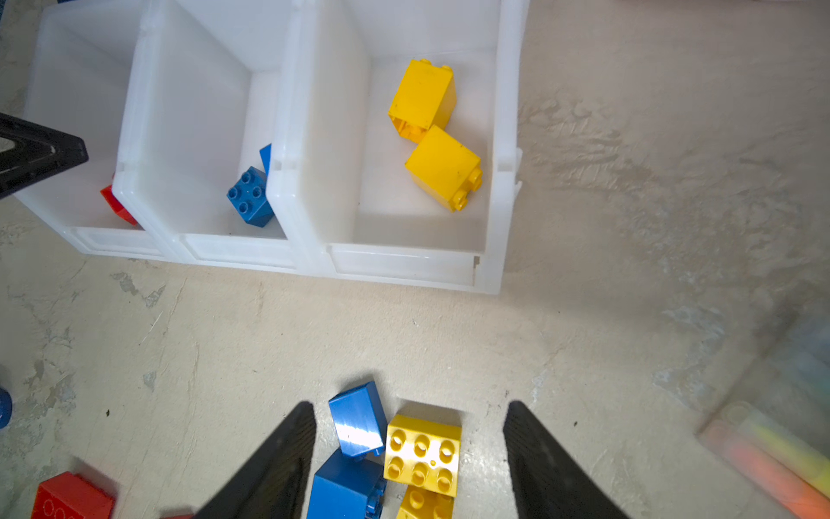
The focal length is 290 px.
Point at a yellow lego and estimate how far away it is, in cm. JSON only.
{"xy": [422, 444], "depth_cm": 19.0}
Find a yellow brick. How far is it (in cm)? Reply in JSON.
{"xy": [445, 168], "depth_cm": 18.6}
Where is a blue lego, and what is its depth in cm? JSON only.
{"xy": [355, 406], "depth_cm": 20.7}
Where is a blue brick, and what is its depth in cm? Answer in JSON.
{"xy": [246, 195], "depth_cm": 23.6}
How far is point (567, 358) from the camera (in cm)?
19.0
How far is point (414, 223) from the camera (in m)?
0.22
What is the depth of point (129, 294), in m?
0.29
